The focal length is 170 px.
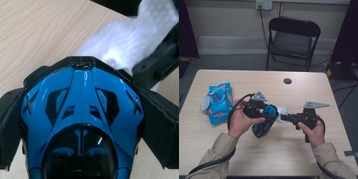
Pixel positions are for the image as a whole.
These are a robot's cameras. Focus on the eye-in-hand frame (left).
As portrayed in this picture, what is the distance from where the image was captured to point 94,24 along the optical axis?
37.2 cm

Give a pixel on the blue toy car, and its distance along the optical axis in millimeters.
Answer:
[81,111], 76 millimeters

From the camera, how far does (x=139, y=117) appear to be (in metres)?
0.084

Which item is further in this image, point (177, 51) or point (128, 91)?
point (177, 51)

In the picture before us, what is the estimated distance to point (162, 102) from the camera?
0.081 m

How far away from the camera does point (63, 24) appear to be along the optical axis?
0.346 meters

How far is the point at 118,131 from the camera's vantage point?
8.1 centimetres

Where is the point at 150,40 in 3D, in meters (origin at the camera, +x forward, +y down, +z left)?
(0.131, -0.036, -0.044)

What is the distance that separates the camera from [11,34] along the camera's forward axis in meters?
0.292

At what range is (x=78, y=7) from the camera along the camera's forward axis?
1.309 ft

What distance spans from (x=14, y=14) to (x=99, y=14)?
19.4 centimetres

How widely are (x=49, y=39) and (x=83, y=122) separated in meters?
0.270

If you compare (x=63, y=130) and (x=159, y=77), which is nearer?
(x=63, y=130)

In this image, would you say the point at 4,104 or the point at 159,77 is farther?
the point at 159,77

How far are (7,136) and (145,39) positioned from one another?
11.4cm

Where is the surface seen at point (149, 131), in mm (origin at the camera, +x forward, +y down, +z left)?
(84, 20, -28)

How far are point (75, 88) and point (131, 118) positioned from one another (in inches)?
1.16

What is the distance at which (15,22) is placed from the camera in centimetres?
31.4
